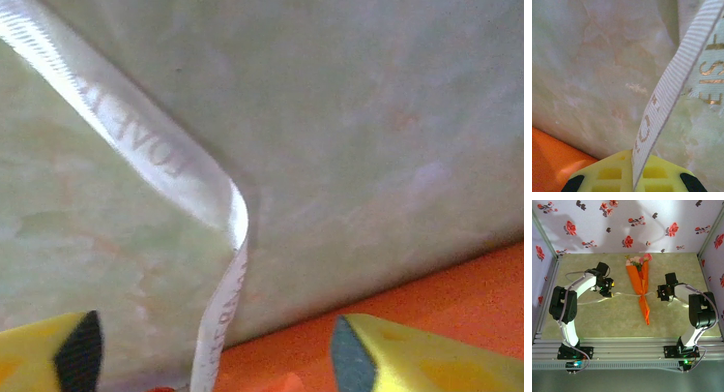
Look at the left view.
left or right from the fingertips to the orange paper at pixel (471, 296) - right
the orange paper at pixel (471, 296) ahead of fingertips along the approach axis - 9.0 cm
